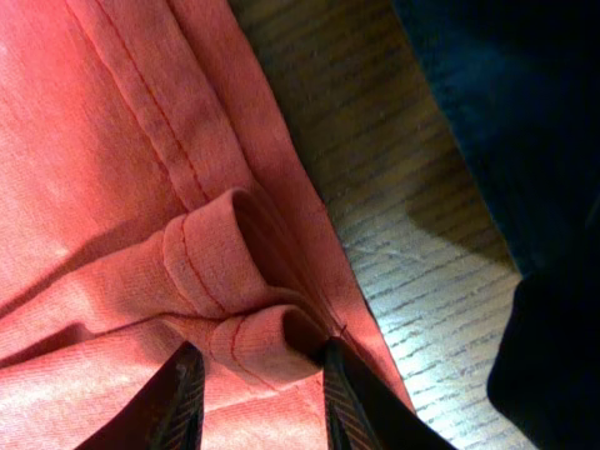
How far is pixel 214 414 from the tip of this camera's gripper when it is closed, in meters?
0.028

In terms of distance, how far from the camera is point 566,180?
0.093m

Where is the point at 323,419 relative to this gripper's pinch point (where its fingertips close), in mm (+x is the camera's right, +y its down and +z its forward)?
(16, 19, 18)

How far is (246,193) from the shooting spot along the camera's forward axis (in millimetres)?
89

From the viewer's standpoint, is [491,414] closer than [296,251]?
No

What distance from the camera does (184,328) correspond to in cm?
9.2

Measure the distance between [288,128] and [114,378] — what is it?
7.5 cm

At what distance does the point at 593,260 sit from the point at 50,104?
0.366ft

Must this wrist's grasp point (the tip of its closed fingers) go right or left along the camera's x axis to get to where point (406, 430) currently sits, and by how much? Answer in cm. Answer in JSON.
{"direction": "right", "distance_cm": 2.4}

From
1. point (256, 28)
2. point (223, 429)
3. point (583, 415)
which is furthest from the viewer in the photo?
point (223, 429)

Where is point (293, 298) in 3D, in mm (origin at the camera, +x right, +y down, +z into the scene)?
(-2, 16, 91)

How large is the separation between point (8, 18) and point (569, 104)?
0.122 m

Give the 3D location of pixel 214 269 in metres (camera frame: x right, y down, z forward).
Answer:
(-0.018, 0.009, 0.085)

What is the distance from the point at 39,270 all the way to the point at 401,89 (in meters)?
0.099

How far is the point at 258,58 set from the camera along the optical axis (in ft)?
0.293

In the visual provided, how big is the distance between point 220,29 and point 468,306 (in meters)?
0.091

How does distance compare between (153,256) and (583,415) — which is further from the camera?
(153,256)

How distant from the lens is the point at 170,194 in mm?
95

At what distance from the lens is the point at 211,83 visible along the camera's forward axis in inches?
3.52

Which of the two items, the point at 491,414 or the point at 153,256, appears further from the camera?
the point at 491,414

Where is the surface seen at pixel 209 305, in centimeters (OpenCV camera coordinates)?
(-2.0, 1.8, 8.9)

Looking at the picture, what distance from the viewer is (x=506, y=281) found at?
0.108 m

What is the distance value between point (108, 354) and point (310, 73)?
8.2cm

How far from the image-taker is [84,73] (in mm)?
87

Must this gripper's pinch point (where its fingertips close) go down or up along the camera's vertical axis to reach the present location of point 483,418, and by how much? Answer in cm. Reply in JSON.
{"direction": "down", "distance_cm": 2.0}

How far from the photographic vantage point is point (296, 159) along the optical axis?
0.095 m

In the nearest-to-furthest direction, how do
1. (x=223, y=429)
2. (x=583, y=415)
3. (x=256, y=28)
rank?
(x=583, y=415) < (x=256, y=28) < (x=223, y=429)
